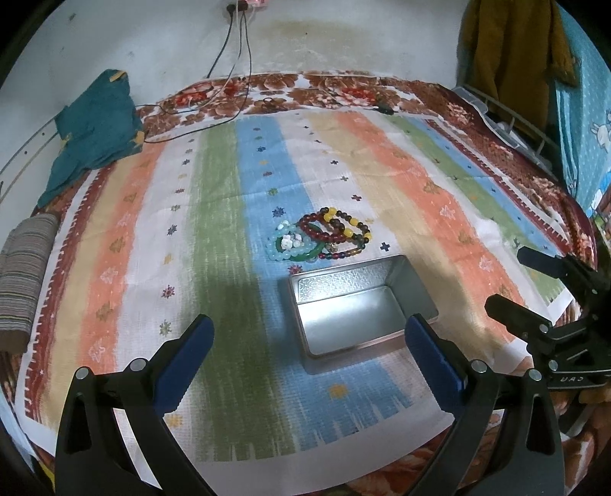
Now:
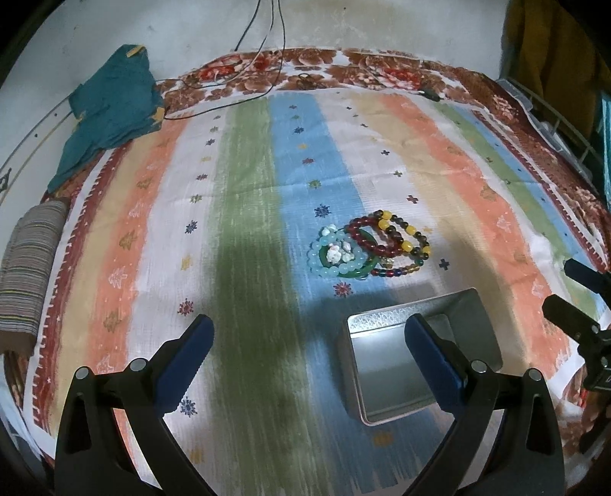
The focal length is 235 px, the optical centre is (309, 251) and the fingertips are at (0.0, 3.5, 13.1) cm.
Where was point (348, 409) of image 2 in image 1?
[305, 366]
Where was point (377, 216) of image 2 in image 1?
[323, 212]
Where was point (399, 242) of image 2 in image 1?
[341, 230]
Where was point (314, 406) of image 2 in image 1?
[275, 364]
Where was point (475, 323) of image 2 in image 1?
[409, 286]
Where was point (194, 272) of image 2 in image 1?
[174, 265]
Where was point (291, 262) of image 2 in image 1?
[253, 251]
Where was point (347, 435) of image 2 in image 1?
[306, 390]
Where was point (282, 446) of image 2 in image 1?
[249, 402]
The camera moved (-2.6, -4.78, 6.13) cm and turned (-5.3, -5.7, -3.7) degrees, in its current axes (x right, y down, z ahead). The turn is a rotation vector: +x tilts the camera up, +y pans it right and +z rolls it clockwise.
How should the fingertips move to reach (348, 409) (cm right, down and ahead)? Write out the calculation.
Match in image 1: (305, 366)
Lens distortion: too large to triangulate
Depth by eye ≈ 18.5 cm
Right of the camera ≈ 3.7 cm
Down from the camera ≈ 15.0 cm
From the fingertips = (right, down, depth) − fingertips = (3.7, 15.0, 18.5) − (0.0, 3.5, 13.1) = (3.7, 11.5, 5.4) cm
Between the fingers? no
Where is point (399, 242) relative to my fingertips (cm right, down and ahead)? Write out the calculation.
Match in image 1: (341, 230)
Lens distortion: small
With the camera's turn undone = (341, 230) rotated by (5.3, 5.7, 3.7) degrees = (368, 210)
Shift in y = 210 − 242 = -32 px
Pixels from centre = 210 − 251 = -41 px
Depth = (focal length × move down − pixels from centre × move ahead) ÷ shift = (235 × (-4.78) − (-41) × 6.13) ÷ (-32) = (-1123.3 − (-251.33)) ÷ (-32) = -871.97 ÷ (-32) = 27.2 cm
Right of the camera ≈ 10.9 cm
Down from the camera ≈ -1.1 cm
From the fingertips = (right, down, depth) − fingertips = (10.9, -1.1, 27.2) − (0.0, 3.5, 13.1) = (10.9, -4.6, 14.1) cm
Between the fingers? no
